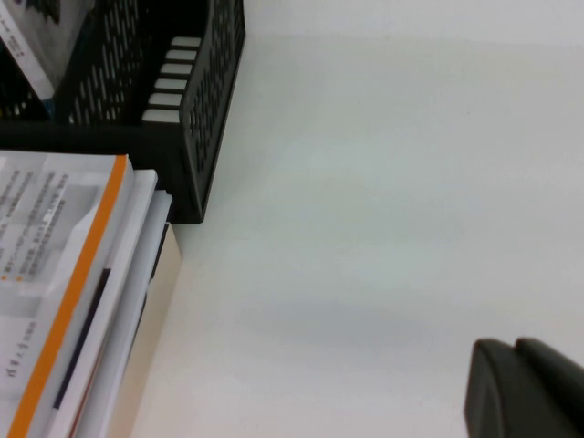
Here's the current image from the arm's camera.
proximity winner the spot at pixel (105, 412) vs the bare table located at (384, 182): the spot at pixel (105, 412)
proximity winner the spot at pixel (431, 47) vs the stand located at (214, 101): the stand located at (214, 101)
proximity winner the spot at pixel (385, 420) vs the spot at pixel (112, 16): the spot at pixel (385, 420)
